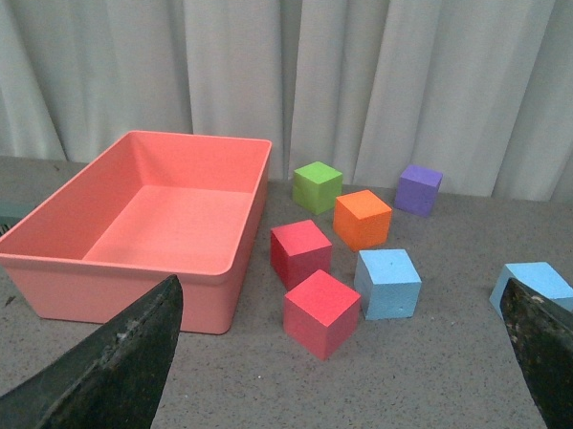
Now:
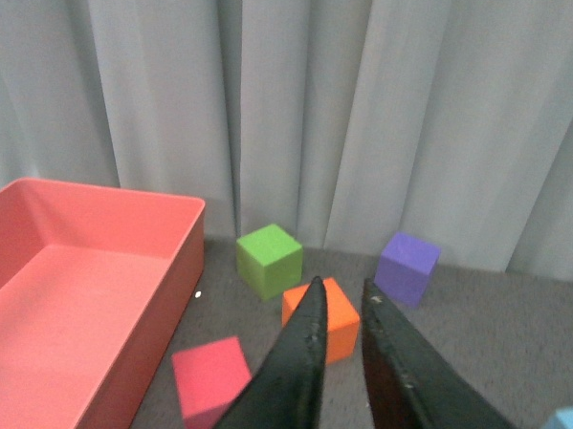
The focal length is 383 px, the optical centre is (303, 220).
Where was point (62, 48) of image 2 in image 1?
[160, 32]
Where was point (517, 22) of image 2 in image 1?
[491, 4]
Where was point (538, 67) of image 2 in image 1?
[506, 35]
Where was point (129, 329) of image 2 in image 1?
[248, 206]
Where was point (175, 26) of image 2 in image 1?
[250, 13]
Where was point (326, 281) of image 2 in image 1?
[364, 191]
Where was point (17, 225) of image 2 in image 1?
[128, 165]
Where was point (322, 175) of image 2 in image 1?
[353, 124]
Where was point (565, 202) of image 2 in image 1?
[532, 138]
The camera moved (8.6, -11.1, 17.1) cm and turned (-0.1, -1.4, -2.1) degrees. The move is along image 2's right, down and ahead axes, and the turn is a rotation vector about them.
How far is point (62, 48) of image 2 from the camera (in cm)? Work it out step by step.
In image 1: (160, 32)
Lens distortion: small
Without the rotation = (160, 32) rotated by (0.1, 1.4, 2.1) degrees = (177, 28)
Disparity in x = 177 − 62 = 115 px
Pixels from centre = 177 − 303 = -126 px
Depth = (focal length × move right − pixels from centre × move ahead) ÷ disparity = (383 × 8.6 − (-126) × 17.1) ÷ 115 = (3293.8 − (-2154.6)) ÷ 115 = 5448.4 ÷ 115 = 47.4 cm
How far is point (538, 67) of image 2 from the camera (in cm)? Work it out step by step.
In image 1: (506, 35)
Lens distortion: small
Without the rotation = (506, 35) rotated by (0.1, 1.4, 2.1) degrees = (525, 39)
Disparity in y = 39 − 67 = -28 px
Pixels from centre = 39 − 220 = -181 px
Depth = (focal length × move down − pixels from centre × move ahead) ÷ disparity = (383 × (-11.1) − (-181) × 17.1) ÷ (-28) = (-4251.3 − (-3095.1)) ÷ (-28) = -1156.2 ÷ (-28) = 41.3 cm
